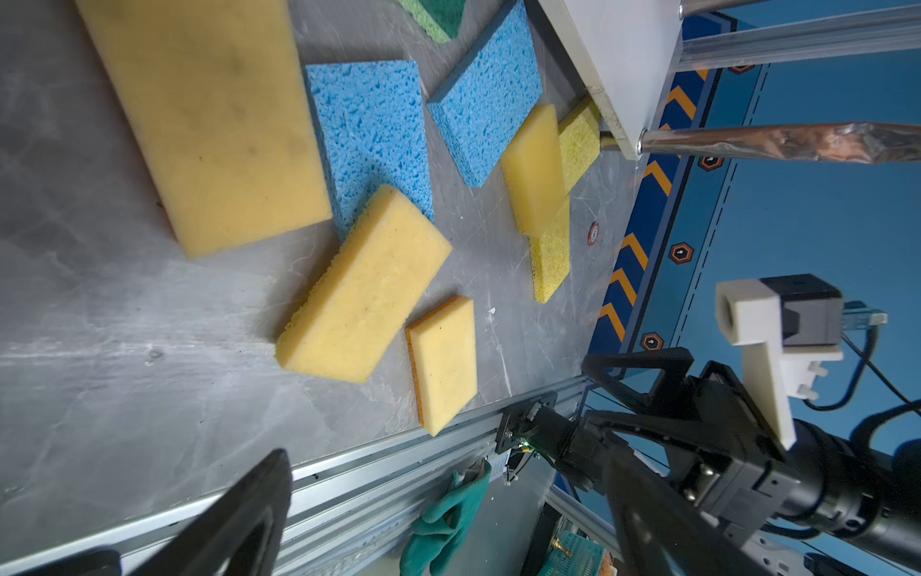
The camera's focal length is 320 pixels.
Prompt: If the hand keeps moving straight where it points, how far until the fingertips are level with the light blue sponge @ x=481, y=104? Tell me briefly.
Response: About 22.4 centimetres along the axis.

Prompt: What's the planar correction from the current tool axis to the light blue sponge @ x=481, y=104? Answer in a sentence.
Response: It's 2.9 centimetres right and 9.1 centimetres up in the gripper's frame.

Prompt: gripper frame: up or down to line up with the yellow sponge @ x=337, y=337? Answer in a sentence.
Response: In the gripper's own frame, the vertical direction toward the yellow sponge @ x=337, y=337 is down.

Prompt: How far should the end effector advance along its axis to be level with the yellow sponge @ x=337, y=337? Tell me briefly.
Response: Around 10.2 centimetres to go.

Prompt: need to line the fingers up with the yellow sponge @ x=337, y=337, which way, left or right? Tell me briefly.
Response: Left, I think.

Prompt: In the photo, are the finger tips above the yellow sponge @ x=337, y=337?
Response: No.

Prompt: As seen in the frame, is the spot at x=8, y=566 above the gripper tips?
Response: No.

